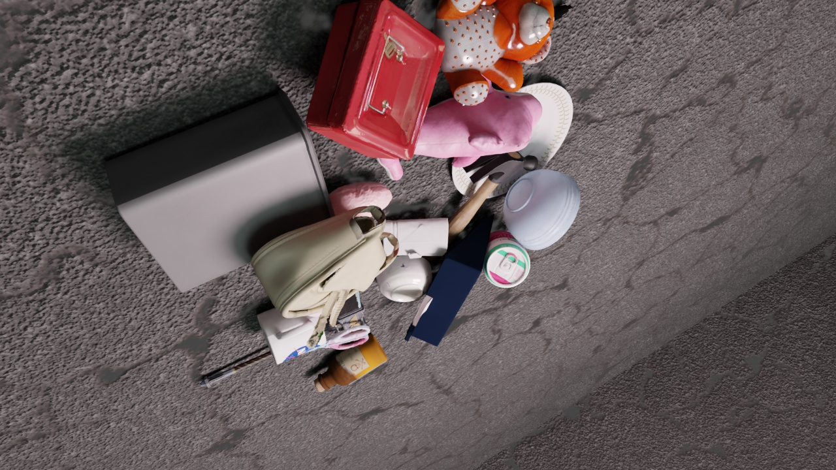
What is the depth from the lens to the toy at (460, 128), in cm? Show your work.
Edges: (377, 159), (542, 110)
Real span across the line of sight ≈ 24.5 cm
Span in the image = √((542 − 377)² + (159 − 110)²) = 172 px
Focal length ≈ 600 px
Depth = focal length × real span ÷ span in the image = 600 × 24.5 ÷ 172 = 85.5 cm
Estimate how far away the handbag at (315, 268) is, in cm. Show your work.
Edges: (274, 307), (382, 212)
Real span across the line of sight ≈ 19.9 cm
Span in the image = √((382 − 274)² + (307 − 212)²) = 144 px
Depth = focal length × real span ÷ span in the image = 600 × 19.9 ÷ 144 = 82.9 cm
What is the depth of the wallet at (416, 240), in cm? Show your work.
Edges: (384, 230), (448, 227)
Real span across the line of sight ≈ 11.2 cm
Span in the image = √((448 − 384)² + (230 − 227)²) = 64 px
Depth = focal length × real span ÷ span in the image = 600 × 11.2 ÷ 64 = 105.0 cm
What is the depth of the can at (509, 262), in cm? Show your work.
Edges: (506, 231), (506, 288)
Real span across the line of sight ≈ 11.0 cm
Span in the image = 288 − 231 = 57 px
Depth = focal length × real span ÷ span in the image = 600 × 11.0 ÷ 57 = 115.8 cm
